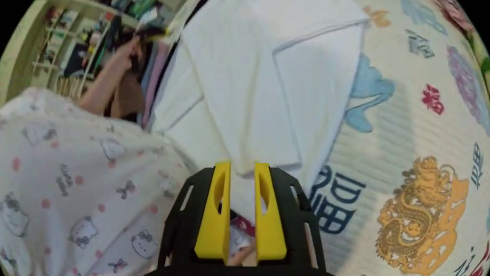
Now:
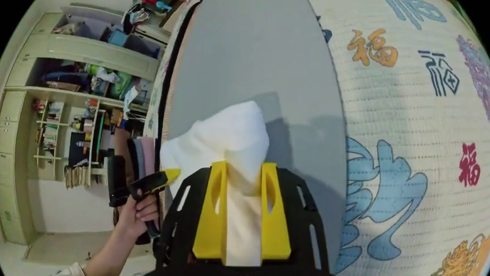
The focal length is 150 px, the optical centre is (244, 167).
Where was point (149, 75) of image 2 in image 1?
[172, 3]
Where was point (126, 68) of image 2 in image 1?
out of view
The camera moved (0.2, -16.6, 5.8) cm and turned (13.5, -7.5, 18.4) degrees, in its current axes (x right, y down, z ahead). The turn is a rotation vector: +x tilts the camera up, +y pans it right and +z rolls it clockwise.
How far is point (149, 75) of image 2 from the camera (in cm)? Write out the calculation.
Match in image 1: (172, 3)
Lens distortion: too large to triangulate
Depth by eye ≈ 192.2 cm
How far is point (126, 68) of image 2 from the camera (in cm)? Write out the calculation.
Match in image 1: out of view, so can't triangulate
Depth by eye ≈ 158.9 cm
